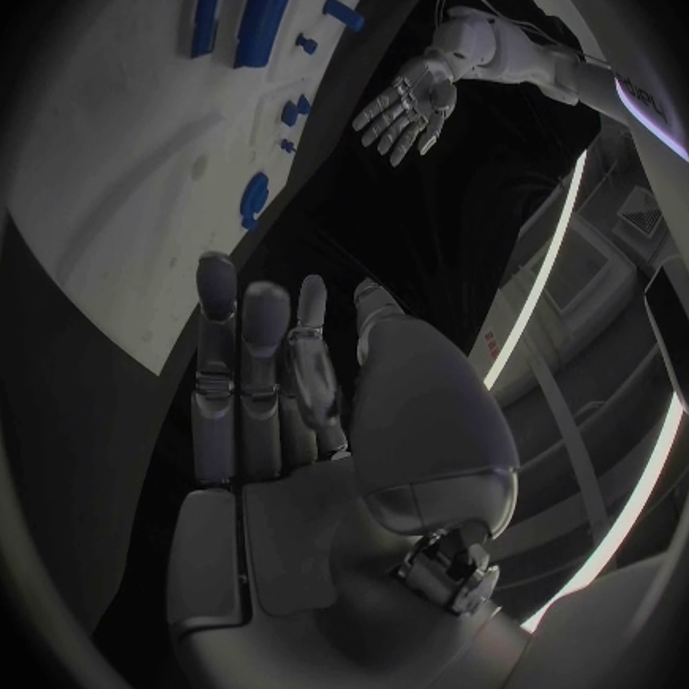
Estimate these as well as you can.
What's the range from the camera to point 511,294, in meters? 2.093 m
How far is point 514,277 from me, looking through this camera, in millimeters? 2080 mm
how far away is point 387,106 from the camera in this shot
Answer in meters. 0.258 m
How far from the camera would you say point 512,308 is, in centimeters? 204.8 cm
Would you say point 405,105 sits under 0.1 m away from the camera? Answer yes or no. no
